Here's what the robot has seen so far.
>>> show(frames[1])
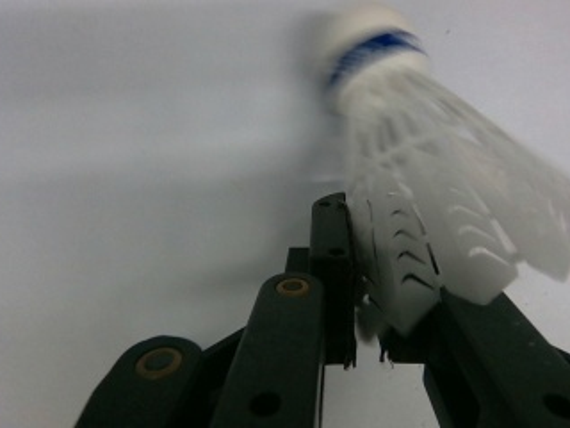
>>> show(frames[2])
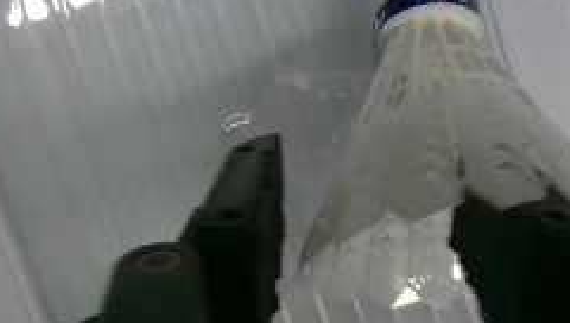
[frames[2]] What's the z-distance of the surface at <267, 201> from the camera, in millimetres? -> Approximately 89 mm.
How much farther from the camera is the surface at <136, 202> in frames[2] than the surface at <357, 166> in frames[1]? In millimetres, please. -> 64 mm.
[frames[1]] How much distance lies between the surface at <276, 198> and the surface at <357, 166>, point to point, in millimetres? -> Approximately 27 mm.
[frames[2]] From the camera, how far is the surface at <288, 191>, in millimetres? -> Approximately 149 mm.
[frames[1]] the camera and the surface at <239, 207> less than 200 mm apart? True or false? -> True.
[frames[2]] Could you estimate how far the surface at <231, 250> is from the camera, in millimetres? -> Approximately 77 mm.
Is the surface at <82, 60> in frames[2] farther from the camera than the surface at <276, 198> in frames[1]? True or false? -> True.
